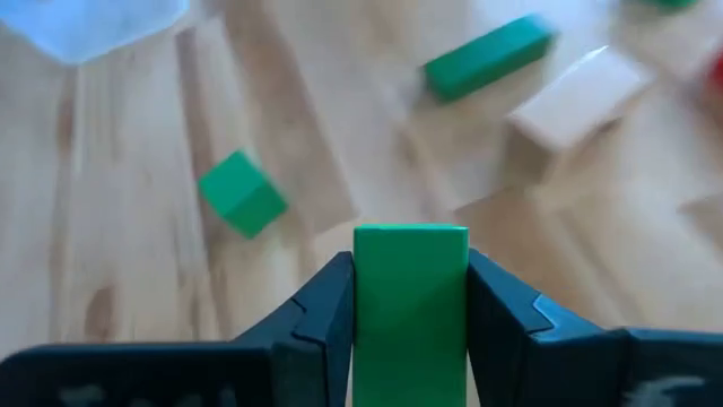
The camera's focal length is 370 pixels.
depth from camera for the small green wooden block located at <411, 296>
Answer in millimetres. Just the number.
91
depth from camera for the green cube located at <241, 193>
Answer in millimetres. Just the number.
184
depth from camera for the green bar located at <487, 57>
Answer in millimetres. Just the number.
213
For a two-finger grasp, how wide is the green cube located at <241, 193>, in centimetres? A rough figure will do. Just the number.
4
